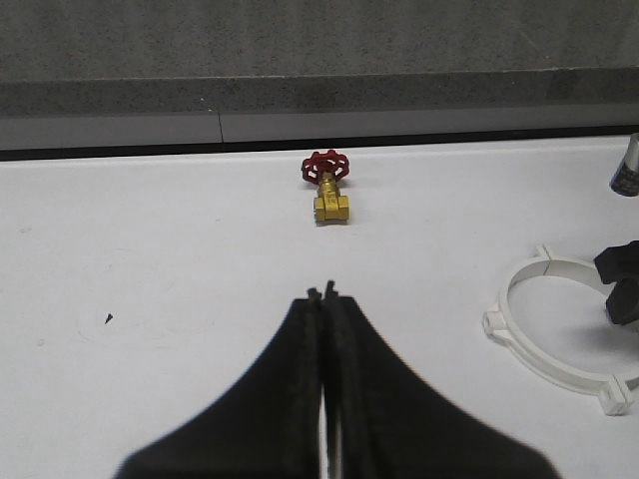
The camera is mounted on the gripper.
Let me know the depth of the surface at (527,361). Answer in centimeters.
38.0 cm
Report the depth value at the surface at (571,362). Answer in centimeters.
38.2 cm
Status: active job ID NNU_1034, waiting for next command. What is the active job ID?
The active job ID is NNU_1034.
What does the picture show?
A blurry dark gripper is over a white tabletop with a small brass valve with a red handwheel, a white ring-shaped part and some black objects at the right edge.
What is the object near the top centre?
A brass valve with a red handwheel
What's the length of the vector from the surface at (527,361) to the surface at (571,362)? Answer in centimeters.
3.5 cm
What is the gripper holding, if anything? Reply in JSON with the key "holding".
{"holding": null}
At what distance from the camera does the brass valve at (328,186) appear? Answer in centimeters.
50.0 cm
